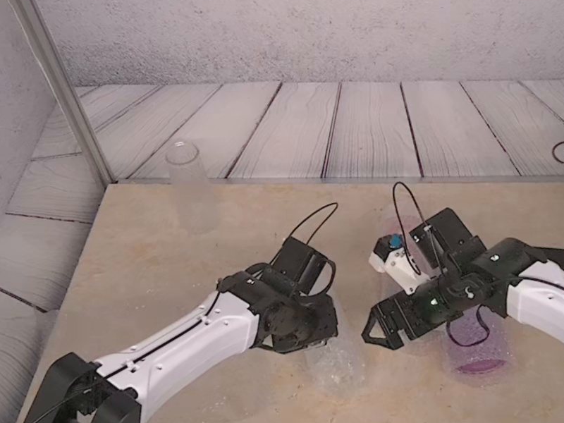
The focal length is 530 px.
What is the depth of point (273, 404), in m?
0.89
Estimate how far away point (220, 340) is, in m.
0.55
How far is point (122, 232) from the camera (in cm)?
114.9
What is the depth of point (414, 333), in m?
0.71
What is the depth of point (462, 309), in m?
0.69
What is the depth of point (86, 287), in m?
1.05
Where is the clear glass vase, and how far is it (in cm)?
(188, 177), 102.4 cm
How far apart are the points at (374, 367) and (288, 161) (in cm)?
52.8
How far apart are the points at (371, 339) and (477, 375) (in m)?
0.27
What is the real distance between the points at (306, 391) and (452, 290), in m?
0.37
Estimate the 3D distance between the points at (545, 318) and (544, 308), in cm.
1.2
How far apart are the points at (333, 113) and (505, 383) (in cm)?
63.3
